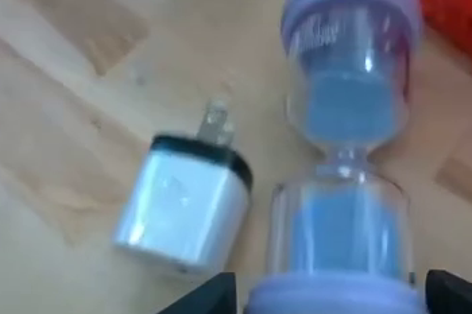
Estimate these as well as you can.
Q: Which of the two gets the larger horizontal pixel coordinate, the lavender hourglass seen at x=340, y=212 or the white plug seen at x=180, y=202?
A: The lavender hourglass
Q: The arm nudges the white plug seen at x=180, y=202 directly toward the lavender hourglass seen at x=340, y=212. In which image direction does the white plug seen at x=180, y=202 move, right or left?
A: Right
